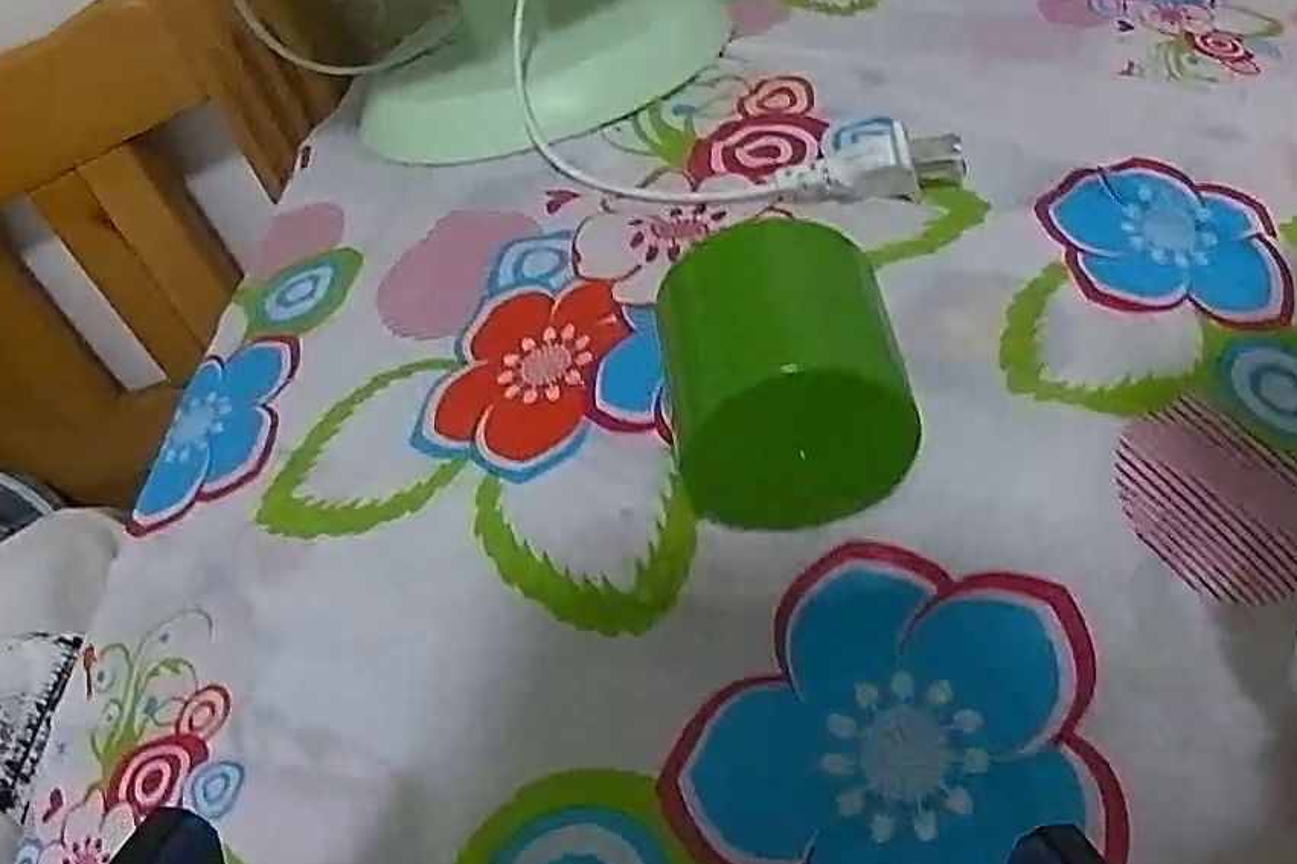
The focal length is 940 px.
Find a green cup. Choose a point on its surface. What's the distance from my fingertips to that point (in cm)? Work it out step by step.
Where the fingertips would meet: pixel (604, 792), depth ~ 13.1 cm
Green cup: pixel (782, 383), depth ~ 16.9 cm
Ahead = object depth - fingertip depth = 16.9 - 13.1 = 3.8 cm
Right of the fingertips ~ 3.3 cm
Down from the fingertips ~ -6.5 cm
Distance = sqrt(ahead**2 + right**2 + down**2) = sqrt(3.8**2 + 3.3**2 + (-6.5)**2) = 8.2 cm
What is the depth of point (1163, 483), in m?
0.181
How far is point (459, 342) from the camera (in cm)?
27.8
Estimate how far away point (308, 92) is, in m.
0.448
